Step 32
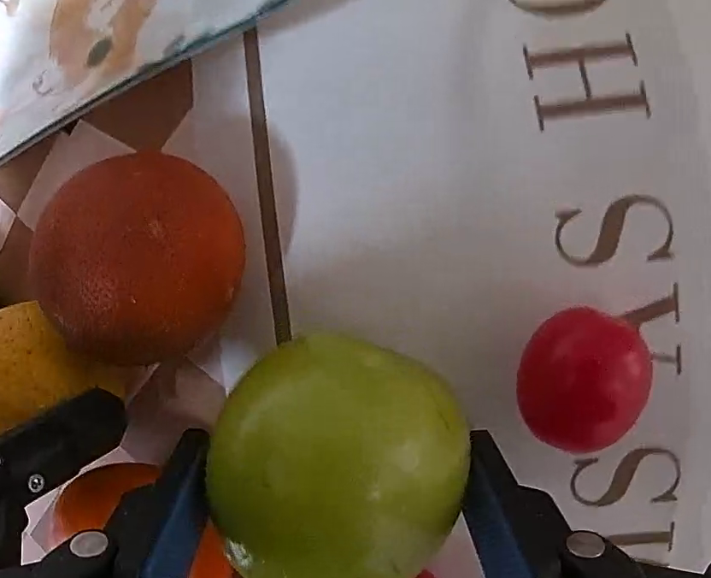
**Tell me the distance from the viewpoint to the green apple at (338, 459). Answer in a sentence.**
The picture puts the green apple at (338, 459) at a depth of 85 mm.

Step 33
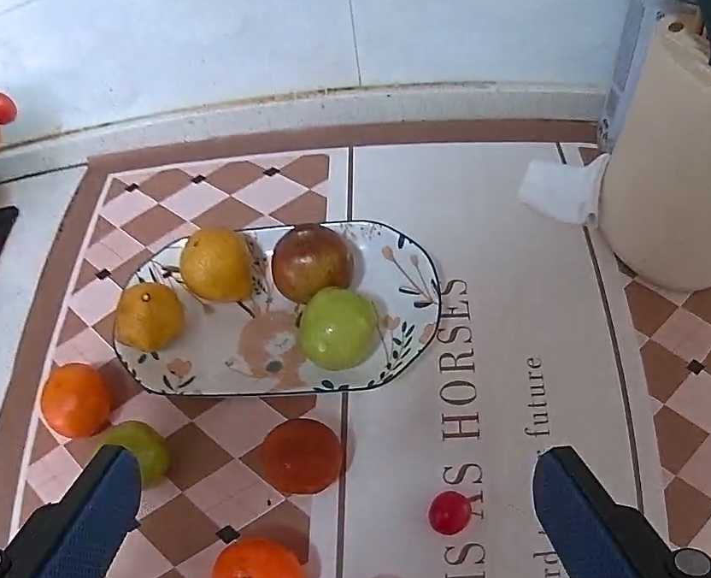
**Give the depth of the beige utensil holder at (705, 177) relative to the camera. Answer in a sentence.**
The depth at the beige utensil holder at (705, 177) is 316 mm.

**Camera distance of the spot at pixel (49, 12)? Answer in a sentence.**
As far as I can tell, the spot at pixel (49, 12) is 415 mm from the camera.

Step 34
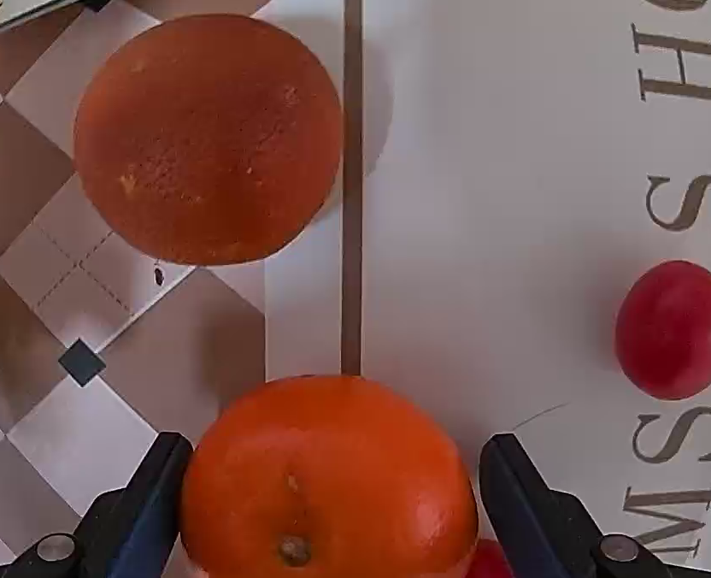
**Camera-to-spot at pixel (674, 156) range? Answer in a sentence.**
Looking through the camera, the spot at pixel (674, 156) is about 111 mm away.

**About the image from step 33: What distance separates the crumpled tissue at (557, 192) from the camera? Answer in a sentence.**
In camera coordinates, the crumpled tissue at (557, 192) has a depth of 471 mm.

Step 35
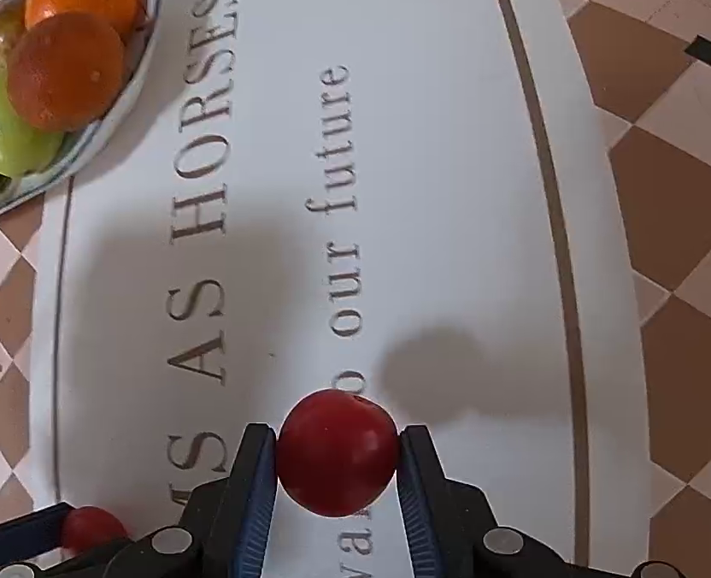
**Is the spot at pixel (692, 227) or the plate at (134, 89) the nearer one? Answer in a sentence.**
When the spot at pixel (692, 227) and the plate at (134, 89) are compared by distance to the camera, the closer is the spot at pixel (692, 227).

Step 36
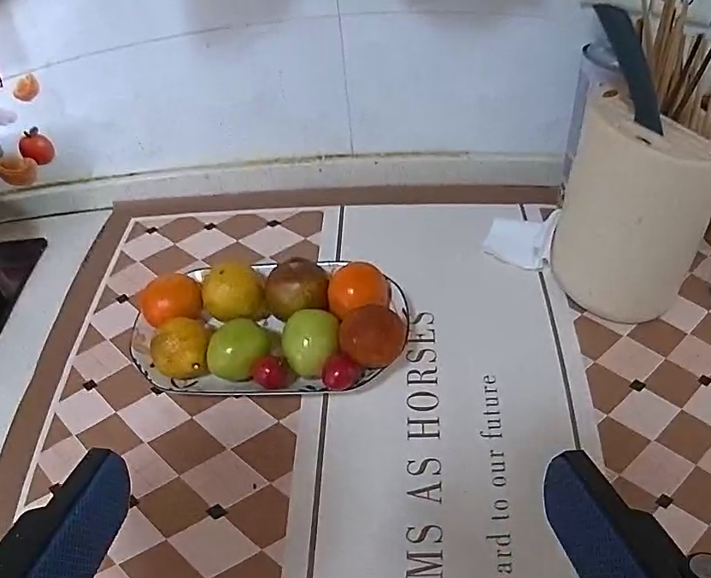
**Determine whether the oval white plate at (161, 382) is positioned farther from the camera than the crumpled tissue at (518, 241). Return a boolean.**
false

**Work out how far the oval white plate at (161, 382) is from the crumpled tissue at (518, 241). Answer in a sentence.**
distance from the oval white plate at (161, 382) to the crumpled tissue at (518, 241) is roughly 401 mm

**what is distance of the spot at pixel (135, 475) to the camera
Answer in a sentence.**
The spot at pixel (135, 475) appears at a camera distance of 418 mm.

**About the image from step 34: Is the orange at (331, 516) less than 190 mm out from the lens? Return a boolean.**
true

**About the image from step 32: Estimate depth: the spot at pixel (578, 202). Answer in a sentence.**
From where the picture was taken, the spot at pixel (578, 202) is about 112 mm away.

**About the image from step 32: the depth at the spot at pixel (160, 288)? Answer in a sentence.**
The estimated depth of the spot at pixel (160, 288) from the camera is 105 mm.

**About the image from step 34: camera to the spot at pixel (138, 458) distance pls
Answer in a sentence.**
The spot at pixel (138, 458) lies at roughly 140 mm from the camera.

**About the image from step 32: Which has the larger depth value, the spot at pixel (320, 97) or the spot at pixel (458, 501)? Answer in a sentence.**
Comparing how far the spot at pixel (320, 97) and the spot at pixel (458, 501) are from the camera, the farther is the spot at pixel (320, 97).

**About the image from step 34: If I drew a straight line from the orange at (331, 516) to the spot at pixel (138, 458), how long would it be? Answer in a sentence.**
From the orange at (331, 516) to the spot at pixel (138, 458) it is 85 mm.

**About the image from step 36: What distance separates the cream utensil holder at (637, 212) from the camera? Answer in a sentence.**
The range from the camera to the cream utensil holder at (637, 212) is 408 mm.

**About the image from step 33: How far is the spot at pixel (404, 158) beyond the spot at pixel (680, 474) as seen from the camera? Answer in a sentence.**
Along the optical axis, the spot at pixel (404, 158) is offset behind the spot at pixel (680, 474) by 195 mm.

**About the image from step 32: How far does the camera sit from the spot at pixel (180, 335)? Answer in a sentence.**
The spot at pixel (180, 335) is at a depth of 113 mm.

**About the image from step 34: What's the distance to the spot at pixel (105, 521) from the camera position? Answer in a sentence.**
The distance between the lens and the spot at pixel (105, 521) is 76 mm.

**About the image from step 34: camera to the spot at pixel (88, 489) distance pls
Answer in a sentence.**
The camera sees the spot at pixel (88, 489) at a depth of 144 mm.

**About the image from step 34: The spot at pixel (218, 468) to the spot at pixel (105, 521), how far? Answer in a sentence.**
A string stretched from the spot at pixel (218, 468) to the spot at pixel (105, 521) would measure 23 mm.

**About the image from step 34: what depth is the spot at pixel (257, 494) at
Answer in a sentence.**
The distance between the lens and the spot at pixel (257, 494) is 84 mm.

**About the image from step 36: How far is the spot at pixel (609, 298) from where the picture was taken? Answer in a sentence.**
Along the camera's viewing axis, the spot at pixel (609, 298) is 481 mm out.

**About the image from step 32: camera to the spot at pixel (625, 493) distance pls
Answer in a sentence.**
The camera's distance to the spot at pixel (625, 493) comes out to 110 mm.

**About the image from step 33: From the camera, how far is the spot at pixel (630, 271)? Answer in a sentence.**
The camera is separated from the spot at pixel (630, 271) by 431 mm.

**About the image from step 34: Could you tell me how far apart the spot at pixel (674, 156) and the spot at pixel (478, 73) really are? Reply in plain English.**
Straight-line distance, the spot at pixel (674, 156) to the spot at pixel (478, 73): 53 mm.

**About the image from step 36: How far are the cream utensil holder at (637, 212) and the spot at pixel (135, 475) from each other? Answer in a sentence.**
The cream utensil holder at (637, 212) and the spot at pixel (135, 475) sit about 496 mm from each other.

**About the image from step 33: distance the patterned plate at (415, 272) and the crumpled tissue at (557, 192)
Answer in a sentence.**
The direct distance between the patterned plate at (415, 272) and the crumpled tissue at (557, 192) works out to 170 mm.

